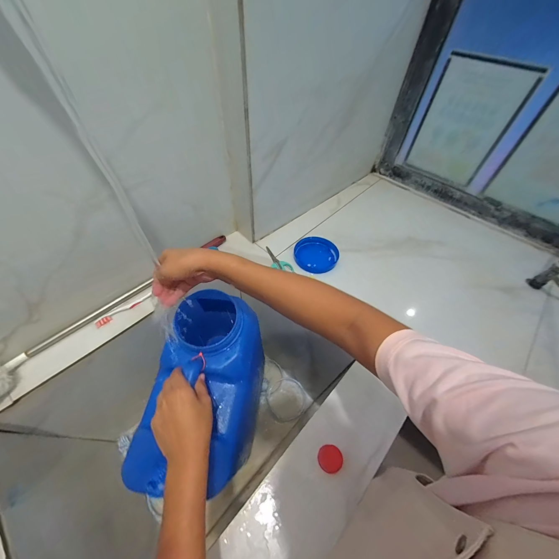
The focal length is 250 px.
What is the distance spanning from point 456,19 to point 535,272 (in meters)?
0.79

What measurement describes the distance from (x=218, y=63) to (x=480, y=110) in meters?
0.68

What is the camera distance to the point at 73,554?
16.58 inches

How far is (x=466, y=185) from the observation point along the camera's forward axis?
2.680ft

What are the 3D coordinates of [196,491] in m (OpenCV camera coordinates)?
(-0.096, 0.245, 0.290)

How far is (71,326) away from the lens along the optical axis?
20.97 inches

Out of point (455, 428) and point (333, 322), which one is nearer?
point (455, 428)

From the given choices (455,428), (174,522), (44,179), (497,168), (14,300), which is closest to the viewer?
(455,428)

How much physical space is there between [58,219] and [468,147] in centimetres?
101.7

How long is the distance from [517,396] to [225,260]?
318 mm

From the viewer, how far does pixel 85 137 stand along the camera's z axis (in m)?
0.40

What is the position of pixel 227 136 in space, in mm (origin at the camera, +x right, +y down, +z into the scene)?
(-116, -318, 556)

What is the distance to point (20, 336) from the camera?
1.567 ft

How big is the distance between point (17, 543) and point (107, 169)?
583mm

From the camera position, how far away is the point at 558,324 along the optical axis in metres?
0.69

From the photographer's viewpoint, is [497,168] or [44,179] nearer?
[44,179]

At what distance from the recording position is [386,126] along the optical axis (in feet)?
2.76

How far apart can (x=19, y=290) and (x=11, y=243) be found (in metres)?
0.09

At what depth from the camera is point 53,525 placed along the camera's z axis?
16.86 inches

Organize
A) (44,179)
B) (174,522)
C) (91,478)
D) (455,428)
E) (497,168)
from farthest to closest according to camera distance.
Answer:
(497,168), (91,478), (44,179), (174,522), (455,428)

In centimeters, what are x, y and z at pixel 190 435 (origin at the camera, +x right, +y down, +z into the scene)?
(-11.4, 19.9, 32.0)

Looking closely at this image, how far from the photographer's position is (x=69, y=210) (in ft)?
1.43

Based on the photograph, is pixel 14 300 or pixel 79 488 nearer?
pixel 14 300
